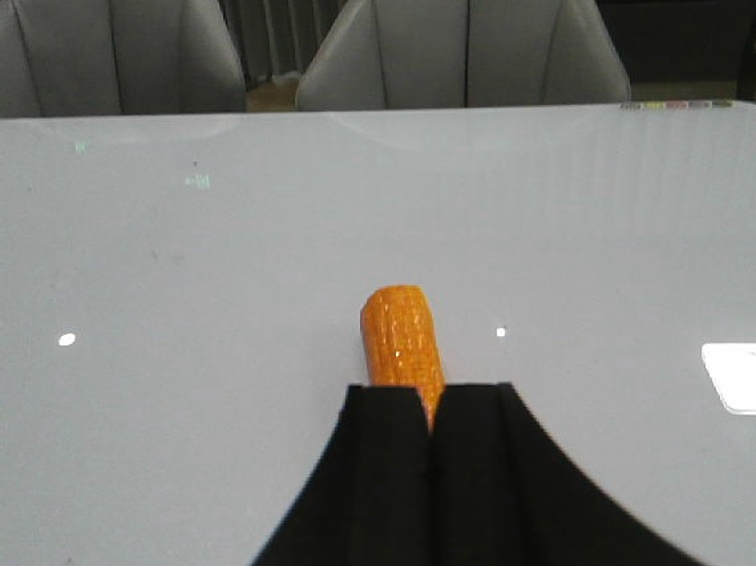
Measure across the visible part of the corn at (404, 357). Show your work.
Actual span ≈ 4.0 cm
Edges: (367, 365), (437, 351)
Span in the image = √((437 − 367)² + (365 − 351)²) = 71 px
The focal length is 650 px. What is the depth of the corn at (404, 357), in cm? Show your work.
Distance from the camera = focal length × actual span ÷ span in the image = 650 × 4.0 ÷ 71 = 36.6 cm
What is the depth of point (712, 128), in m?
0.760
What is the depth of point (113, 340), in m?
0.439
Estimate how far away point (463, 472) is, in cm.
9.3
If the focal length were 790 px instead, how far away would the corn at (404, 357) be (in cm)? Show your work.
Distance from the camera = focal length × actual span ÷ span in the image = 790 × 4.0 ÷ 71 = 44.5 cm
